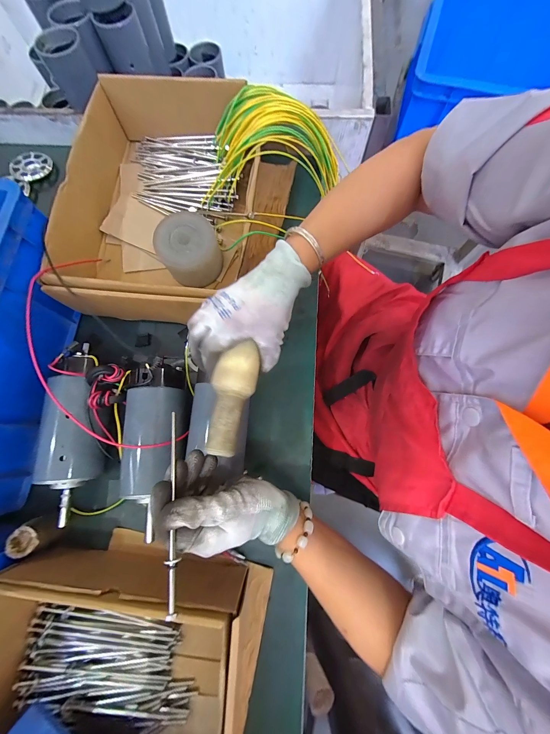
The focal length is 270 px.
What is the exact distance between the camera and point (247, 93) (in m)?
0.406

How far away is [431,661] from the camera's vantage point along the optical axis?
221 millimetres

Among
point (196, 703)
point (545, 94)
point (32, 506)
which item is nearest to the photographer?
point (545, 94)

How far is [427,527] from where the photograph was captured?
0.218 metres

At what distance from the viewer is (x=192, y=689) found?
0.305 meters

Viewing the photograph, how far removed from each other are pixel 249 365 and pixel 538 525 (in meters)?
0.239

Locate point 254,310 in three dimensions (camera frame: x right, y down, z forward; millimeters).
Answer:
(-20, -55, 256)

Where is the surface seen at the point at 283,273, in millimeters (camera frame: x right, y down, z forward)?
(8, -91, 259)

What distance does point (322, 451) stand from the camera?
45.9 centimetres

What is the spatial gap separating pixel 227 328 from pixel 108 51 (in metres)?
0.617

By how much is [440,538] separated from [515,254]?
0.224 meters

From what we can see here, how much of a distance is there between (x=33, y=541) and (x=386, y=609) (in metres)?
0.392

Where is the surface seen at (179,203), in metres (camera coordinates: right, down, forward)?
(-0.164, -0.279, 0.455)

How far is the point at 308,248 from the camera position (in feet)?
0.874

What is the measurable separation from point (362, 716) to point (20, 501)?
90.4 cm

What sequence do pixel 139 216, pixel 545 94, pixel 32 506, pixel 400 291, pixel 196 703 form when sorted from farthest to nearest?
pixel 400 291, pixel 139 216, pixel 32 506, pixel 196 703, pixel 545 94

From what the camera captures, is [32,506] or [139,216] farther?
[139,216]

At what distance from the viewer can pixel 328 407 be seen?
18.33 inches

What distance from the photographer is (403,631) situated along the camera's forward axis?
24.1 cm

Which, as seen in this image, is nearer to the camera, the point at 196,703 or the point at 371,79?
the point at 196,703

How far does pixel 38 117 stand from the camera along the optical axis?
0.494 meters

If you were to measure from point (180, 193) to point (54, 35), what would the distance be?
0.324 metres

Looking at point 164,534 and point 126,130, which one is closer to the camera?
point 164,534
